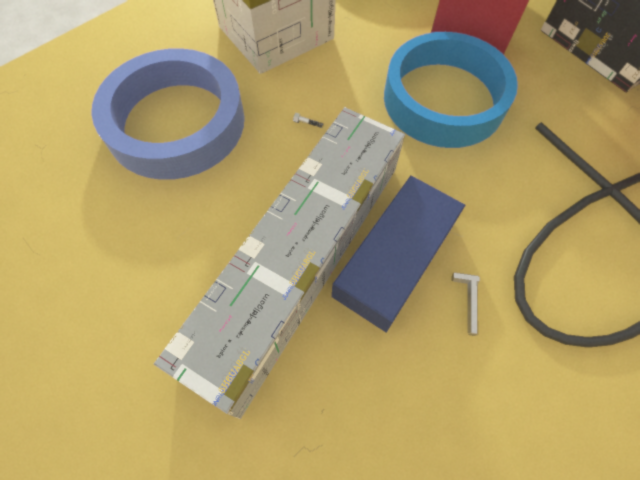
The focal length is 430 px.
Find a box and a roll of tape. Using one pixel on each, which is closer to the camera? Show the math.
Box: at (282, 265), depth: about 22.6 cm
Roll of tape: at (460, 57), depth: about 33.8 cm
Compare the depths: 22.6 < 33.8
Closer to the camera: box
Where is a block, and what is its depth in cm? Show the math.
Pixel: (396, 253)
Edge pixels: (356, 313), (434, 188)
Size in the image = sqrt((434 - 356)^2 + (313 - 188)^2) = 147 px
Physical size: about 9.1 cm
Depth = focal length * physical size / size in the image = 430 * 9.1 / 147 = 26.6 cm
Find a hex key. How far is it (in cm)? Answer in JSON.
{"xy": [471, 300], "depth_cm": 25.5}
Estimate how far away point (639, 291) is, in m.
0.264
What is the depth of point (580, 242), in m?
0.278
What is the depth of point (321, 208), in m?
0.242
